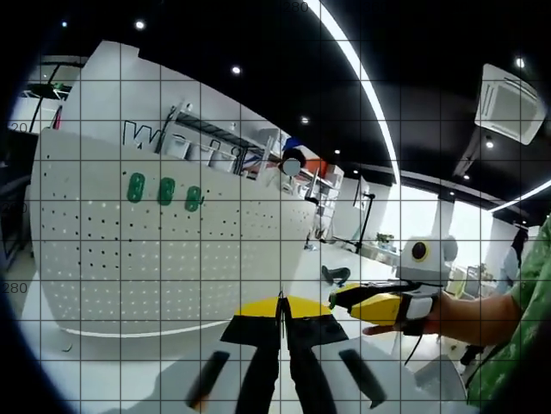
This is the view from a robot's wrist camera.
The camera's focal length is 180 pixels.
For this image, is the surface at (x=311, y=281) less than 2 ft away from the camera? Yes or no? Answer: No.
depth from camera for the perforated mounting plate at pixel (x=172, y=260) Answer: About 0.9 ft.
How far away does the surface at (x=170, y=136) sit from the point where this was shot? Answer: About 5.5 ft.
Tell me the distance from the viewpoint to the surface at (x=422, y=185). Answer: About 14.0 ft.
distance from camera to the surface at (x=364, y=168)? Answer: About 16.8 ft.
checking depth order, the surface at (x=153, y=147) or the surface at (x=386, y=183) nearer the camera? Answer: The surface at (x=153, y=147).
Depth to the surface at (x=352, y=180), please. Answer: About 18.1 ft.
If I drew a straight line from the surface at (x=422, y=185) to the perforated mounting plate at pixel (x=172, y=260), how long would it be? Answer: About 20.1 ft.
